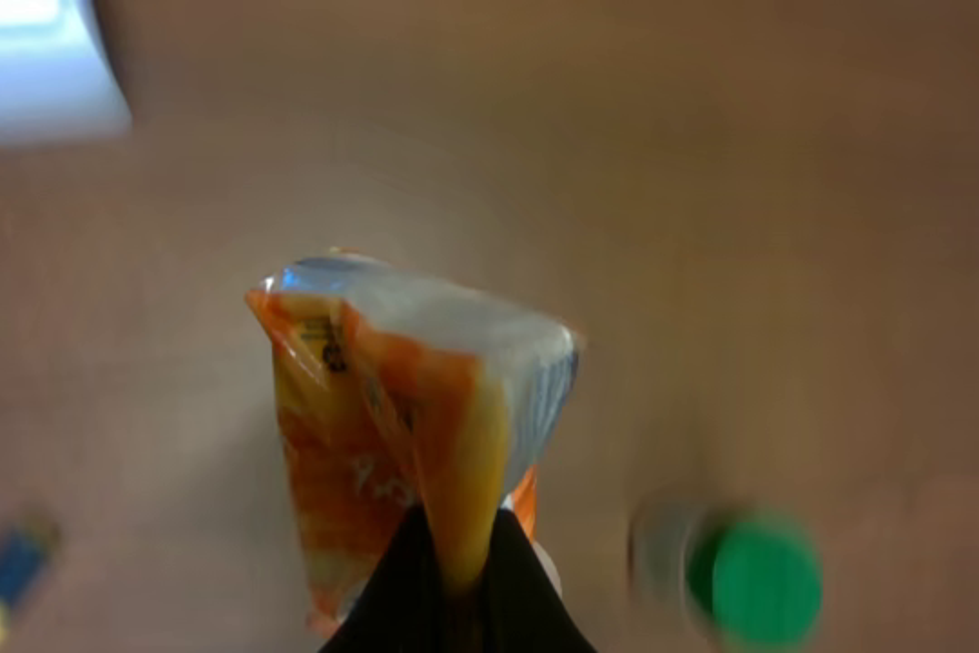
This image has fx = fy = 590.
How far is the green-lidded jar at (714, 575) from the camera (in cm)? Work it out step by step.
True size ≈ 10.1 cm
Edge pixels: (630, 566), (819, 588)
Size in pixels = √((819 − 630)² + (588 − 566)²) = 190 px
Depth = focal length × true size / size in pixels = 590 × 10.1 / 190 = 31.4 cm
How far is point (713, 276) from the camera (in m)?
0.394
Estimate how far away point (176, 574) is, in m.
0.301
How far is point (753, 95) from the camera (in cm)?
41.8
